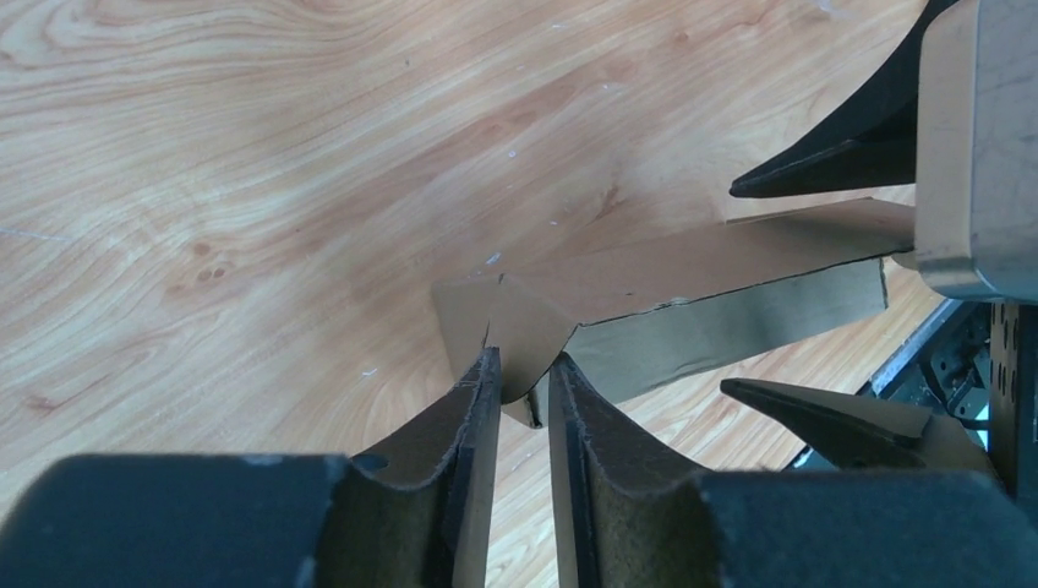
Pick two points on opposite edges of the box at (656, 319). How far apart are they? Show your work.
Physical size: about 18.9 cm
Endpoints: (450, 362), (882, 273)
Size in the image = sqrt((882 - 450)^2 + (362 - 273)^2) = 441 px
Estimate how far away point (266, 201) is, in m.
0.223
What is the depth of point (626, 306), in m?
0.154
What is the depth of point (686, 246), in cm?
19.6
